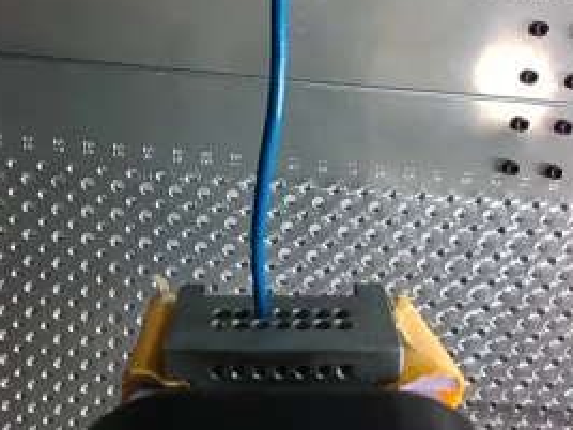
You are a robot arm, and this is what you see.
[request] How far does point [548, 195] lie from the point of view of this shot? Report lengths in millimeters. Roughly is fine. Leave out the unit.
[reply] 453
[request] Find the distance between point [131, 142] and point [334, 37]. Report lengths in millimeters. Roughly is fine. Leave out the unit.
[reply] 151
[request] please estimate depth for point [131, 142]
Report lengths in millimeters. Roughly is fine. Leave out the unit.
[reply] 433
[request] What's the depth to point [529, 22]? Report lengths in millimeters. Roughly is fine. Leave out the unit.
[reply] 420
[request] Where along the depth axis is point [524, 185], counting from the camera? Report lengths in millimeters. Roughly is fine. Leave out the unit.
[reply] 451
[request] how far away is point [529, 22] from point [548, 195]
Report lengths in millimeters. Roughly is fine. Leave out the unit.
[reply] 118
